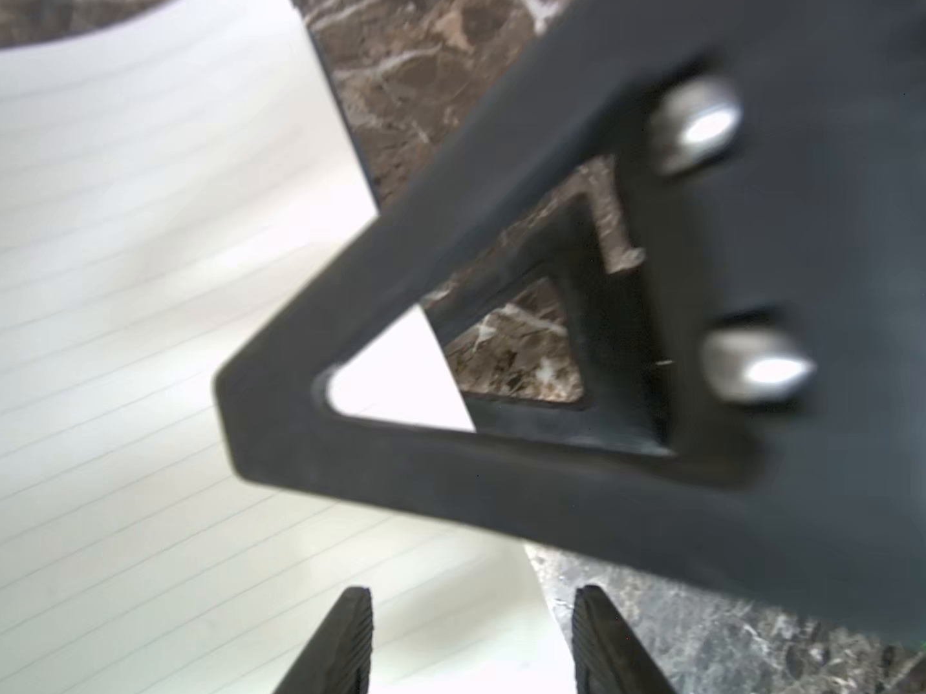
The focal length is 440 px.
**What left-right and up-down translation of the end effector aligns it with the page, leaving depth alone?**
left by 102 mm; up by 73 mm

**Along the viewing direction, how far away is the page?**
122 mm

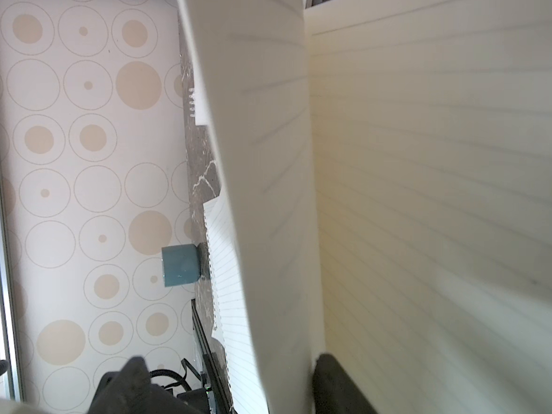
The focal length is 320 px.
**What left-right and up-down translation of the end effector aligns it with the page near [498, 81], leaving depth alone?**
right by 71 mm; up by 74 mm

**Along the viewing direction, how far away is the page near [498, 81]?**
84 mm

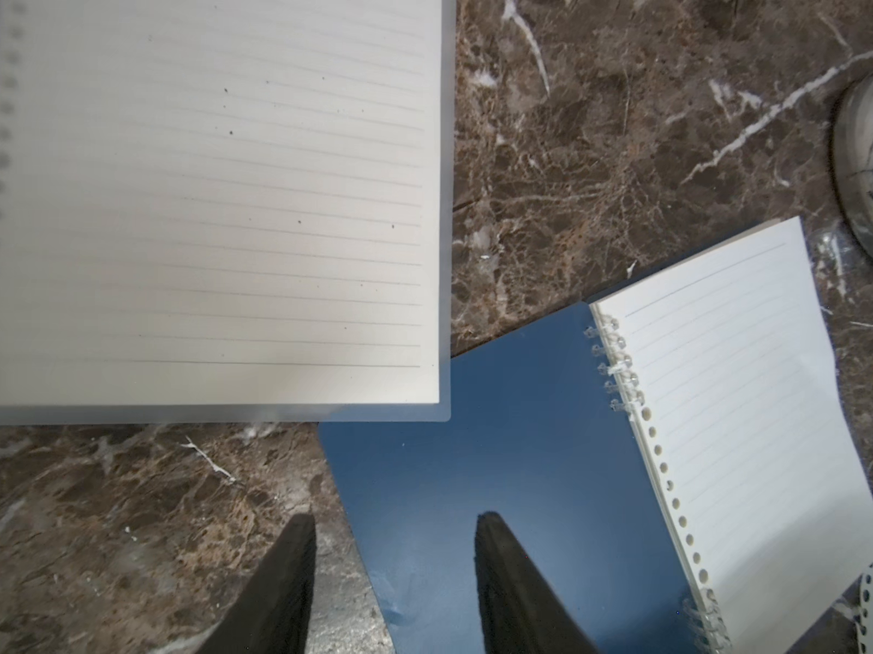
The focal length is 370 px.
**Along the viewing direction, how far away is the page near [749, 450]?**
216 mm

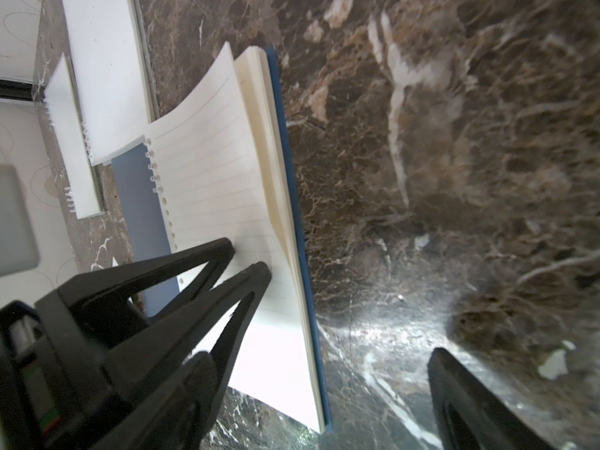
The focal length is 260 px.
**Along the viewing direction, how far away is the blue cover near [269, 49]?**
136 mm

